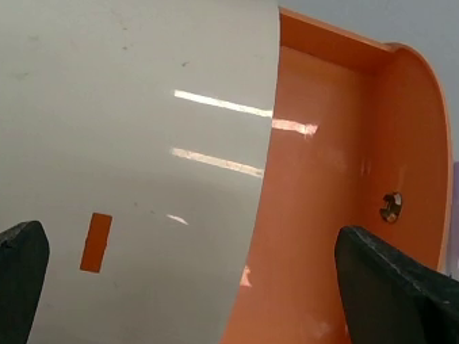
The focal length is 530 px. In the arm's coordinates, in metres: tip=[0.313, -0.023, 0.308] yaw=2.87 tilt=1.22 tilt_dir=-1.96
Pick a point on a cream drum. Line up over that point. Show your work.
Cream drum: at (29, 117)
Going straight down, the gripper lands at: (151, 263)
Offset right in the image: about -0.048 m
Offset up in the image: about 0.048 m
Image right, in the arm's axes = (cos(yaw), sin(yaw)) = (cos(2.87), sin(2.87)) = (-0.963, 0.268)
Image up, in the arm's axes = (-sin(yaw), cos(yaw)) = (-0.268, -0.963)
Move = offset right * image right + offset up * image up = -0.048 * (-0.963, 0.268) + 0.048 * (-0.268, -0.963) = (0.033, -0.059) m
New position = tip + move = (0.313, -0.023) + (0.033, -0.059) = (0.346, -0.082) m
Distance to move = sqrt(0.033^2 + (-0.059)^2) = 0.068 m
Lined up to begin with (within 0.02 m)? 0.068 >= 0.02, so no
